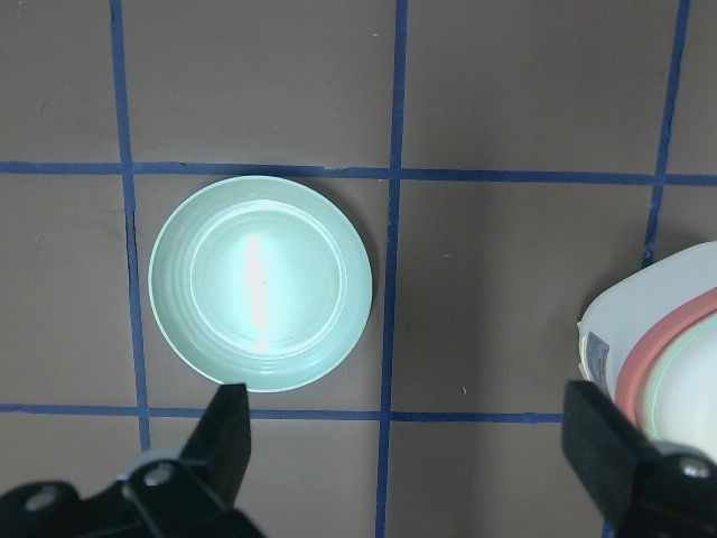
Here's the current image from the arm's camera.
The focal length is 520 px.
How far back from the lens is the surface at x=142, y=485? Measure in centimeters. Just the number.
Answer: 9.9
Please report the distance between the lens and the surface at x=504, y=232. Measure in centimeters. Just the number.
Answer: 48.5
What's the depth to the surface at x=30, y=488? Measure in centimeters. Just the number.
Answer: 10.1
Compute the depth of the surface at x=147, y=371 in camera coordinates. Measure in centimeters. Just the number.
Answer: 50.0
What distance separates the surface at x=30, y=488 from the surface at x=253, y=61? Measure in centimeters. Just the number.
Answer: 42.7
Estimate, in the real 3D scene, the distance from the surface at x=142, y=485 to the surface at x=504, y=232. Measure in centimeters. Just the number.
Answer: 43.1
